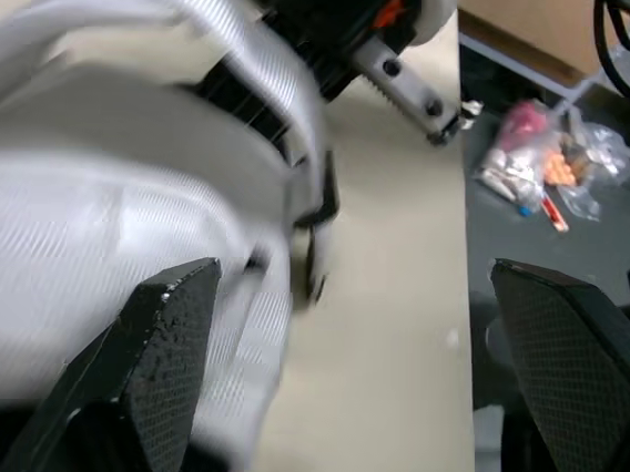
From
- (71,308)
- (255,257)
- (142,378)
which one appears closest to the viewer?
(142,378)

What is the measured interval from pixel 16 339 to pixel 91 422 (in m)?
0.041

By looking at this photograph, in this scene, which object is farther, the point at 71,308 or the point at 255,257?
the point at 255,257

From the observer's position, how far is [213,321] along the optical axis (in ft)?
0.343

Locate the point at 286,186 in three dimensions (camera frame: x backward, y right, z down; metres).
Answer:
(-0.146, -0.009, -0.016)

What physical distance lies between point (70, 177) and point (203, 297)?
0.042 meters

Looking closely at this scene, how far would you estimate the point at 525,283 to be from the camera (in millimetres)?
88

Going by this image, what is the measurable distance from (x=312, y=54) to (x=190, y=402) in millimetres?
121

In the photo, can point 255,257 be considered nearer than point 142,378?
No

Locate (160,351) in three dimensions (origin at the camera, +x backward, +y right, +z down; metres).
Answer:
(-0.067, -0.024, 0.018)

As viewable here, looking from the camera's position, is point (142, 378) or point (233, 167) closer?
point (142, 378)

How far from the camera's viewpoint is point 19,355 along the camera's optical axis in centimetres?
8.4

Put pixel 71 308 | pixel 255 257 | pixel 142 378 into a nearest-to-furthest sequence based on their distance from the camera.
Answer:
pixel 142 378 < pixel 71 308 < pixel 255 257

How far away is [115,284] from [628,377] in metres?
0.092

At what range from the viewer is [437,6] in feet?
0.515

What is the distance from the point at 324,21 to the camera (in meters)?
0.140

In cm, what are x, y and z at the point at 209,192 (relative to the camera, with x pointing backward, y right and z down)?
(-11.7, -2.8, -1.2)

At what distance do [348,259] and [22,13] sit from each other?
148 mm

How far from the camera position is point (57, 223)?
93mm

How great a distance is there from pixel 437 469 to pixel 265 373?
98mm

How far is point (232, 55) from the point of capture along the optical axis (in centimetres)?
10.4

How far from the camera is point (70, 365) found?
6.2 centimetres

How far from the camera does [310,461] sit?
0.149 m
